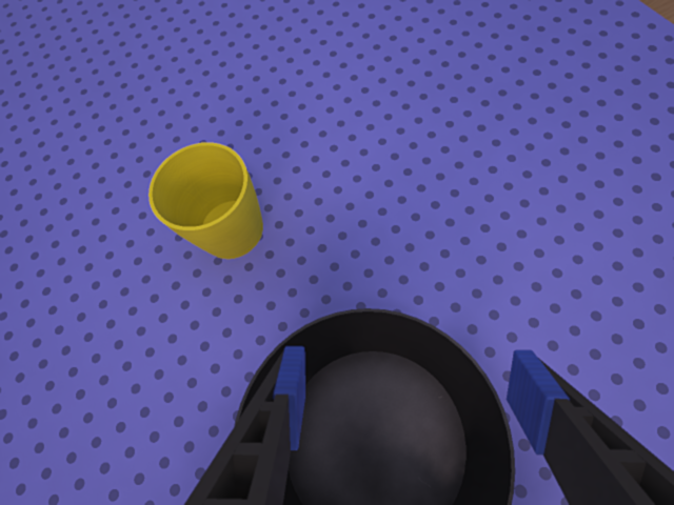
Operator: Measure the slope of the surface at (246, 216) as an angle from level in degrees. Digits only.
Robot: 85
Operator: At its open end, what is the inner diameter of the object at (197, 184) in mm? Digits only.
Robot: 51
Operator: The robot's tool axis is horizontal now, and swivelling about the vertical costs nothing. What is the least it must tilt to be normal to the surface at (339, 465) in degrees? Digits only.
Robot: 90
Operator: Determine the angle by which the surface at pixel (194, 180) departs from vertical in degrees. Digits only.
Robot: 6
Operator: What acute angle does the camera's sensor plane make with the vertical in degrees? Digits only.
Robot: 67
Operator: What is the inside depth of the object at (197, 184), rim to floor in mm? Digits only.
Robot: 54
